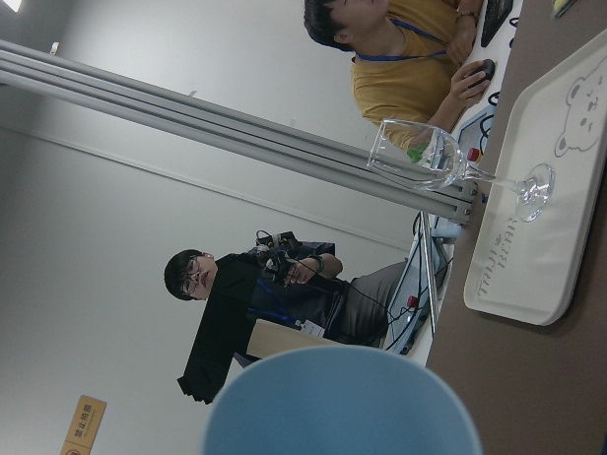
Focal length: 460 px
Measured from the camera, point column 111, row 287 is 2.54 m away.
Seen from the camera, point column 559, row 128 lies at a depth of 0.53 m.
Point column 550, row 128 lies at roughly 0.55 m from the camera.
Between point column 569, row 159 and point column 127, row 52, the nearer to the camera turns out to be point column 569, row 159.
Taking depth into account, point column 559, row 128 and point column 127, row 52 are 2.70 m apart.
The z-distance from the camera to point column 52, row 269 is 2.53 m.
